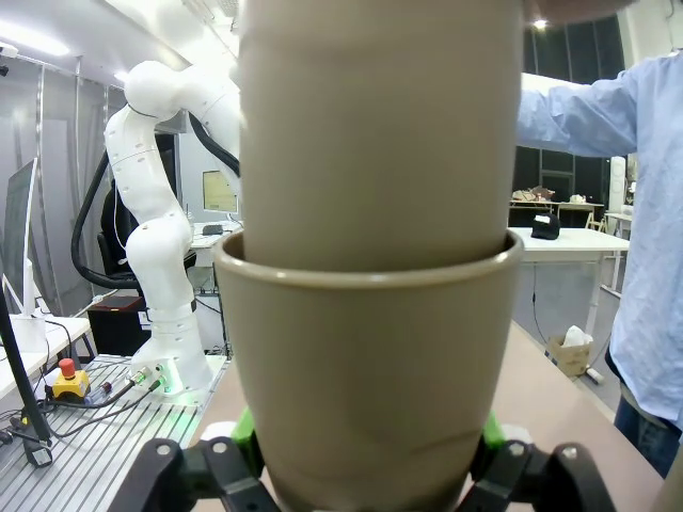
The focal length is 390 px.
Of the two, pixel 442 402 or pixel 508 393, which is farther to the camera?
pixel 508 393

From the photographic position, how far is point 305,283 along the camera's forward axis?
65 millimetres

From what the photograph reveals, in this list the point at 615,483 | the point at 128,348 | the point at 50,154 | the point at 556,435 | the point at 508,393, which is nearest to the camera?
the point at 615,483

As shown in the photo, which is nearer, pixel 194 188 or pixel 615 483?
pixel 615 483

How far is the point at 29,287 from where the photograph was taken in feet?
2.333

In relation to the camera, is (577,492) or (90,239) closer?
(577,492)

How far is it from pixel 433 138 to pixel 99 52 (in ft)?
13.546

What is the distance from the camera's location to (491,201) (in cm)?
6.9

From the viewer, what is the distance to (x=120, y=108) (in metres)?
4.020

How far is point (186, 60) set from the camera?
3441 millimetres

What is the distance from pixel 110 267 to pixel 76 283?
152.4 cm

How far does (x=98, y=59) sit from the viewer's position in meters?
2.867

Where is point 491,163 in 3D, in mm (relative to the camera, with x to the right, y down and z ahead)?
(29, -20, 67)

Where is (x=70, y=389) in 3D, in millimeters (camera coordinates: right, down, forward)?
(-628, 276, 706)

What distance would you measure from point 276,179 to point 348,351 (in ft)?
0.112

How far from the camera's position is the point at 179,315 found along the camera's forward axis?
778 mm

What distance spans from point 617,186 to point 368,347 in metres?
7.081

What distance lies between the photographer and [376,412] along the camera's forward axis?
7.3cm

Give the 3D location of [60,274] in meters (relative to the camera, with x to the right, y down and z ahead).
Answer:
(-2.897, 0.030, 3.218)

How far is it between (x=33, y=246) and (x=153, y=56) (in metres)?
2.242

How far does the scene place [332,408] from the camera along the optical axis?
0.074 m

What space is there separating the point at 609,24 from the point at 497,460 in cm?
767.4

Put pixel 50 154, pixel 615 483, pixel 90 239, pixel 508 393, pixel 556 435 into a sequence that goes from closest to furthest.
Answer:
pixel 615 483
pixel 556 435
pixel 508 393
pixel 50 154
pixel 90 239
